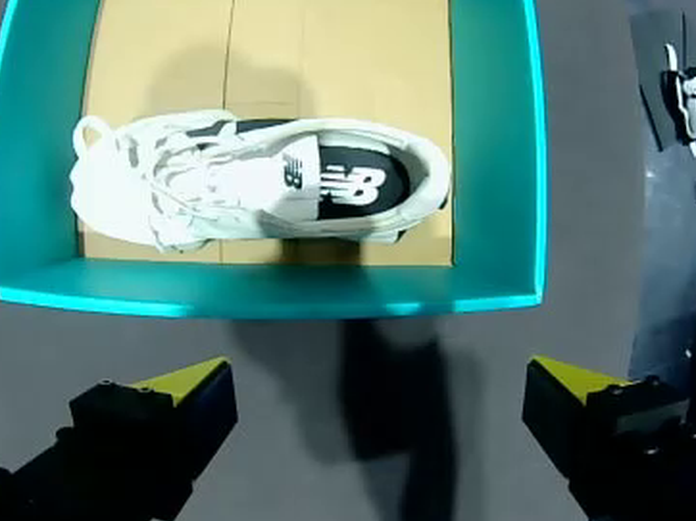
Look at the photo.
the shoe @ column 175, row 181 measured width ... 2.9 inches.
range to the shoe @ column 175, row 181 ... 9.7 inches.
